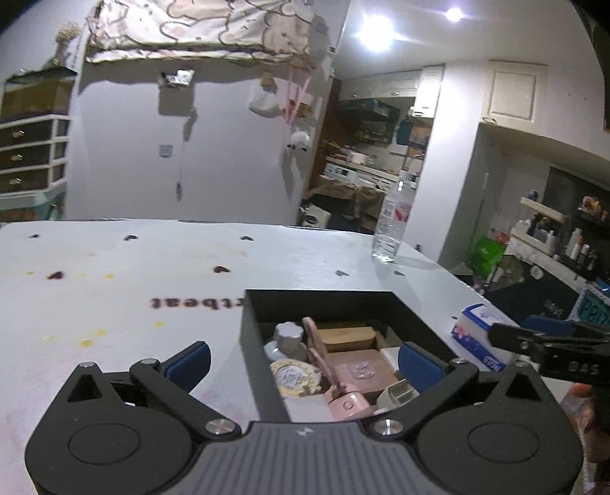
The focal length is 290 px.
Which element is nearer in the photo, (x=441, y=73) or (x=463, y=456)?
(x=463, y=456)

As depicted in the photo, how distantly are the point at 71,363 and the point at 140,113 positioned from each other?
109.9 cm

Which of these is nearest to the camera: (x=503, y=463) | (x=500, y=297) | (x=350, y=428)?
(x=503, y=463)

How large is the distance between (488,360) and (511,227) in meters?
1.911

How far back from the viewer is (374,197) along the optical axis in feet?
4.476

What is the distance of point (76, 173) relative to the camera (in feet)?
2.840

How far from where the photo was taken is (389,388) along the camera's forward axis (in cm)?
26.0

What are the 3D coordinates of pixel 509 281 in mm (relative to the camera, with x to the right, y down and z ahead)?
(1234, 23, 1398)

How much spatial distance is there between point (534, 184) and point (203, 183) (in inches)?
83.05

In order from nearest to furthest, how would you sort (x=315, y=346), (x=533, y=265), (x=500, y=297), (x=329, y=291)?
(x=315, y=346)
(x=329, y=291)
(x=533, y=265)
(x=500, y=297)

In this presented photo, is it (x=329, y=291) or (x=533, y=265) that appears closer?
(x=329, y=291)

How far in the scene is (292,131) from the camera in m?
1.151

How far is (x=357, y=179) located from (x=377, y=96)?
939 millimetres

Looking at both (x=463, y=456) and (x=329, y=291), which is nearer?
(x=463, y=456)

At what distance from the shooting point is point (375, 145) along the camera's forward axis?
3.084m

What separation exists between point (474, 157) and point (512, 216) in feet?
1.889

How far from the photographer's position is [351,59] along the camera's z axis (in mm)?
2163

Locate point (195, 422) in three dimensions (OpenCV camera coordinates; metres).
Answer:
(-0.027, 0.036, 0.061)

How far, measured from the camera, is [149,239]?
1.677 feet

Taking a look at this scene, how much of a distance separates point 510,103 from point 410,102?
124.0 centimetres

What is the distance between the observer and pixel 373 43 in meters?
1.656

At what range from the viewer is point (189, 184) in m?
1.111

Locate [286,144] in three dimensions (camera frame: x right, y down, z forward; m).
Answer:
(-0.080, -0.595, 1.175)
